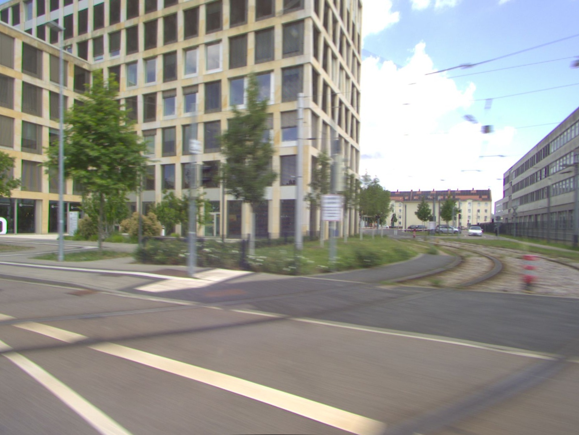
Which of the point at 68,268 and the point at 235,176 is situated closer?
the point at 68,268

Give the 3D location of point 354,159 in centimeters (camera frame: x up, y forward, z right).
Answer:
(707, 4573, 815)

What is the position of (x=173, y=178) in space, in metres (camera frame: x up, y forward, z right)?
(3.85, 36.54, -12.15)

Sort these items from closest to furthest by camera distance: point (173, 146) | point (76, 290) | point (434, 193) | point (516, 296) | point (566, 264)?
point (76, 290) → point (516, 296) → point (566, 264) → point (173, 146) → point (434, 193)

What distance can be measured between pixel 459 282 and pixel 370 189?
26.8 metres

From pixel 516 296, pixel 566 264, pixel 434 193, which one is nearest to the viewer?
pixel 516 296

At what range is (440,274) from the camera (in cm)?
1148

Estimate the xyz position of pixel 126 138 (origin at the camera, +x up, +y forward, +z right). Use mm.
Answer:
(3607, 16641, -7775)

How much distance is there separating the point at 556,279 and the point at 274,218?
22.7m

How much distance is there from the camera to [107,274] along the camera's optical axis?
854 centimetres

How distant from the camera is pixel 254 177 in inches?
506

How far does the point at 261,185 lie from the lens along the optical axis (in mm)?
12396

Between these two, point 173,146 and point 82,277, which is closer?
point 82,277

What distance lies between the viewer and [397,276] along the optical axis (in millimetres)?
10414

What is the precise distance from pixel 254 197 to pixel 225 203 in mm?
20980

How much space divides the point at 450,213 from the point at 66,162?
178ft

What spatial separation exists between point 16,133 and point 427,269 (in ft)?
128

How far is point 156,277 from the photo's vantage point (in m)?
8.54

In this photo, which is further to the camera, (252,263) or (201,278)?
(252,263)

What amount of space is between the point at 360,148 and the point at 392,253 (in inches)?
1423

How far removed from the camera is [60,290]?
22.8 feet

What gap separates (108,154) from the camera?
48.3 feet

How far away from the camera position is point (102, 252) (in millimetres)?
14878
